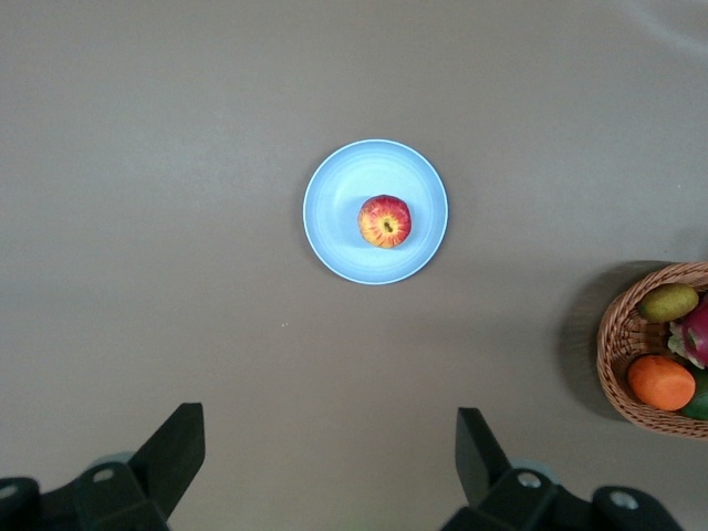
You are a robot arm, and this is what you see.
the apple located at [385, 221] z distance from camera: 22 inches
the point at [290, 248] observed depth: 25 inches
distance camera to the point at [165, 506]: 5 inches
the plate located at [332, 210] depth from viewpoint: 24 inches
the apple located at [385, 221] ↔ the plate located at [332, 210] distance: 4 inches
